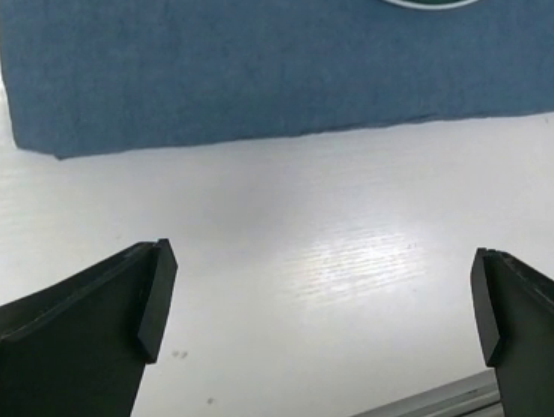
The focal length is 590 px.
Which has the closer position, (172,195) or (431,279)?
(172,195)

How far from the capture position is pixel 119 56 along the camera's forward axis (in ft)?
1.02

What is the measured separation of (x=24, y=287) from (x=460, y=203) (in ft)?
0.93

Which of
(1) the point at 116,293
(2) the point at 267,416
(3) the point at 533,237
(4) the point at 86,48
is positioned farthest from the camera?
(3) the point at 533,237

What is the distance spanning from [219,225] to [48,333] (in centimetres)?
26.0

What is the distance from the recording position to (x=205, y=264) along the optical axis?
0.36m

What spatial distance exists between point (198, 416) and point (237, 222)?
0.424 ft

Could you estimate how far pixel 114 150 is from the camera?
0.32 meters

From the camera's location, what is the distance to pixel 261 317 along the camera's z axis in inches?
15.08

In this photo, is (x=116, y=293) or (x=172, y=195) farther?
(x=172, y=195)

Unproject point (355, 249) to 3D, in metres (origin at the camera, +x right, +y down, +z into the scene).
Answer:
(0.053, 0.028, 0.393)

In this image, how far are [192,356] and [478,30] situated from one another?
279mm

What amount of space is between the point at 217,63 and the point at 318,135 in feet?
0.25

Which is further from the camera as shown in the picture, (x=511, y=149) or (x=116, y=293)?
(x=511, y=149)

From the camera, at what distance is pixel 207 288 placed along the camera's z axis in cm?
36.7

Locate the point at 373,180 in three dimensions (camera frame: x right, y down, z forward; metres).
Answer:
(0.064, -0.018, 0.386)

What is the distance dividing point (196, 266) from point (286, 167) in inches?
3.16

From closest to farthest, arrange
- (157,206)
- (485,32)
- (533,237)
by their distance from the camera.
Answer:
(157,206) → (485,32) → (533,237)

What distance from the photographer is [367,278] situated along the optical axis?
402 mm

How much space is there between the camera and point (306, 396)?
41.0cm

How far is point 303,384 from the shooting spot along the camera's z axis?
1.333ft

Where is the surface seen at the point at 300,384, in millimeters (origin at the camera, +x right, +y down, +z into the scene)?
(16, 120, 406)

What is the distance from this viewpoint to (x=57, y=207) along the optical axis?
33.0 centimetres
